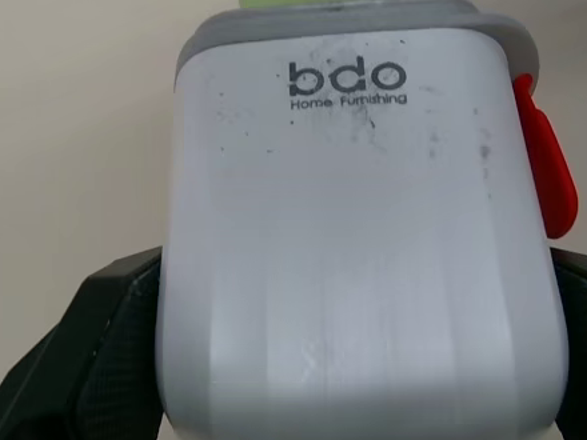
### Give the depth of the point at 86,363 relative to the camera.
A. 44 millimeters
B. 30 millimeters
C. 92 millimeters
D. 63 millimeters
D. 63 millimeters

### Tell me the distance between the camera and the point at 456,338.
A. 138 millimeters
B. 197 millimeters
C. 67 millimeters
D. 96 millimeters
C. 67 millimeters

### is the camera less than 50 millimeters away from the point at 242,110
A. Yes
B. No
B. No

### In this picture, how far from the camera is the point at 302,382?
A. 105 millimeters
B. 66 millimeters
B. 66 millimeters

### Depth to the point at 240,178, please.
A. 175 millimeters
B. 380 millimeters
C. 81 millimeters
C. 81 millimeters

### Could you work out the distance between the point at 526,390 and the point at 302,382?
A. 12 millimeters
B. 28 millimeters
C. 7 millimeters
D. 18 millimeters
B. 28 millimeters

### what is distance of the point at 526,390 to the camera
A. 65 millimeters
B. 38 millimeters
A. 65 millimeters

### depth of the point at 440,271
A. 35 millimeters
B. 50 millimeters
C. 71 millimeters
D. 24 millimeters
C. 71 millimeters

